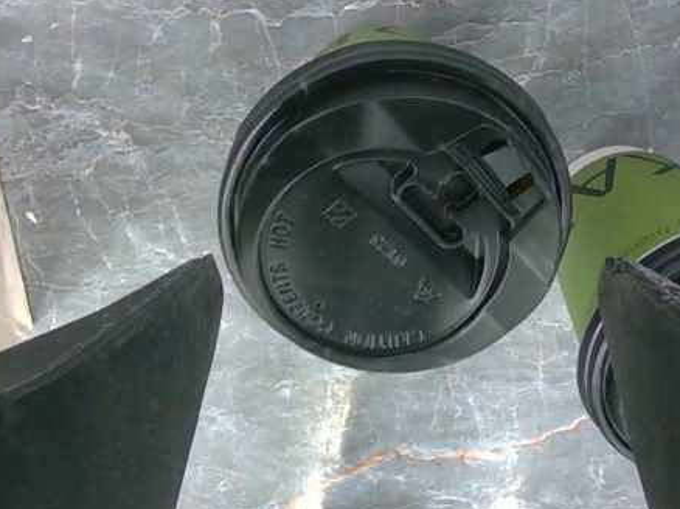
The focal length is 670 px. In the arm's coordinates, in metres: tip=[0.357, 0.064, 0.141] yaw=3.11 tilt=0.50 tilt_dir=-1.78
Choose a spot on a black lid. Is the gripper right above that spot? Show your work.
Black lid: at (393, 208)
Where the gripper would land: (403, 242)
Gap right in the image ≈ -0.002 m
Gap up in the image ≈ 0.009 m
Image right, in the arm's axes = (cos(yaw), sin(yaw)) = (cos(3.11), sin(3.11)) = (-1.000, 0.032)
Image up, in the arm's axes = (-sin(yaw), cos(yaw)) = (-0.032, -1.000)
Move = gap right × image right + gap up × image up = -0.002 × (-1.000, 0.032) + 0.009 × (-0.032, -1.000) = (0.002, -0.009) m
Goal = tip + move = (0.357, 0.064) + (0.002, -0.009) = (0.359, 0.055) m
Distance to move = √(0.002² + (-0.009)²) = 0.009 m
Lined up (within 0.02 m)? 0.009 < 0.02, so yes
